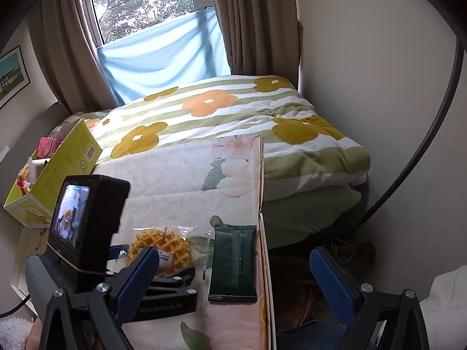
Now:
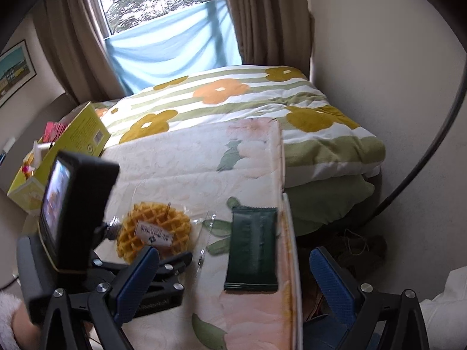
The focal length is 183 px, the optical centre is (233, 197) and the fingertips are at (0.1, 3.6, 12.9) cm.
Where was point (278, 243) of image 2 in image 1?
[256, 259]
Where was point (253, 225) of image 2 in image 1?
[234, 242]
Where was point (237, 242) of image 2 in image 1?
[220, 258]
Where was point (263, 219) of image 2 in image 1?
[242, 236]
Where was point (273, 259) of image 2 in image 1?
[252, 274]
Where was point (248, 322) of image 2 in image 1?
[231, 330]
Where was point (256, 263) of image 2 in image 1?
[236, 277]
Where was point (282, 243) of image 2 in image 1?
[258, 260]
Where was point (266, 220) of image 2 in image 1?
[246, 238]
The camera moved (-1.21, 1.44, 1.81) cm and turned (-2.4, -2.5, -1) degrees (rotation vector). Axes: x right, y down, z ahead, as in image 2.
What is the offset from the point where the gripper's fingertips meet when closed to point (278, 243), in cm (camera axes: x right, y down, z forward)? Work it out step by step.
Match in image 1: (256, 259)
Lens distortion: small
Without the rotation = (256, 259) rotated by (2.4, 2.5, 1) degrees = (263, 251)
Disparity in x = 263 - 278 = -15 px
Pixels from centre = 263 - 233 = 30 px
Depth = (focal length * move right - pixels from centre * move ahead) / disparity = (183 * (-1.21) - 30 * 1.81) / (-15) = (-221.43 - 54.3) / (-15) = -275.73 / (-15) = 18.4 cm
Right of the camera ~ 4.7 cm
Down from the camera ~ 4.8 cm
Offset = (right, down, depth) - fingertips = (4.7, 4.8, 18.4) - (0.1, 3.6, 12.9) = (4.6, 1.2, 5.5) cm
Between the fingers? no
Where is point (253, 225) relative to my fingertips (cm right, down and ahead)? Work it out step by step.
Match in image 1: (234, 242)
Lens distortion: small
Without the rotation = (234, 242) rotated by (2.4, 2.5, 1) degrees = (241, 234)
Disparity in x = 241 - 253 = -12 px
Pixels from centre = 241 - 233 = 8 px
Depth = (focal length * move right - pixels from centre * move ahead) / disparity = (183 * (-1.21) - 8 * 1.81) / (-12) = (-221.43 - 14.48) / (-12) = -235.91 / (-12) = 19.7 cm
Right of the camera = (x - centre x) * depth / focal length = (253 - 233) * 19.7 / 183 = 2.2 cm
Down from the camera = (y - centre y) * depth / focal length = (225 - 197) * 19.7 / 183 = 3.0 cm
Offset = (right, down, depth) - fingertips = (2.2, 3.0, 19.7) - (0.1, 3.6, 12.9) = (2.1, -0.6, 6.8) cm
Between the fingers? no
